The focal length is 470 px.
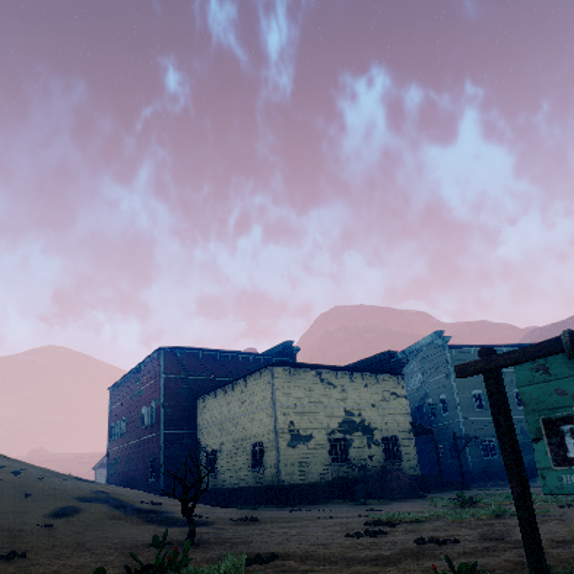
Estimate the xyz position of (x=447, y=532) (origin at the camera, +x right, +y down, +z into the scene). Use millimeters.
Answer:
(3165, 4927, 9094)

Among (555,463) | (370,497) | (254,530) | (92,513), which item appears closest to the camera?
(555,463)

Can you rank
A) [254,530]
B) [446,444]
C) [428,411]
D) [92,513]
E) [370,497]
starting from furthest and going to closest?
[428,411] → [446,444] → [370,497] → [92,513] → [254,530]

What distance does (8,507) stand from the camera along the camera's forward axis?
520 inches

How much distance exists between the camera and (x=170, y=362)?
33849 millimetres

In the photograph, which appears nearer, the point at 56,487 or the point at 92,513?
the point at 92,513

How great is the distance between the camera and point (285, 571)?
617cm

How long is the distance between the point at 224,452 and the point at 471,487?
16.5 meters

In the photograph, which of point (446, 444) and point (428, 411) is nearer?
point (446, 444)

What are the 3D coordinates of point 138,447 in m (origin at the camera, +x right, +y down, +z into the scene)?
(-11.89, 12.98, 35.57)

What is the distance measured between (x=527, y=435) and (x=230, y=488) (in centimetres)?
2695

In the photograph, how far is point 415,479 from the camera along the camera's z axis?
90.9 feet

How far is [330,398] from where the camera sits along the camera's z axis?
26353 millimetres

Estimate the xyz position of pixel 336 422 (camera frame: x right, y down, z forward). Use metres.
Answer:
(2.73, 7.82, 25.93)

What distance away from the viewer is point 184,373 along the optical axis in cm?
3419

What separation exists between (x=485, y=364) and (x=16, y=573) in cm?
801

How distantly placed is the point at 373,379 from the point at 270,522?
16641 millimetres

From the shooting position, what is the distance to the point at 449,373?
133ft

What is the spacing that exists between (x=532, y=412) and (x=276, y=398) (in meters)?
20.9

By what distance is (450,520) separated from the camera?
1087 centimetres

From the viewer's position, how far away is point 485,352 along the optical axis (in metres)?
4.72

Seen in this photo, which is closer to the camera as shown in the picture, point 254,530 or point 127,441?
point 254,530

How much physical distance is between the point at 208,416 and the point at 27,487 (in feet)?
51.8
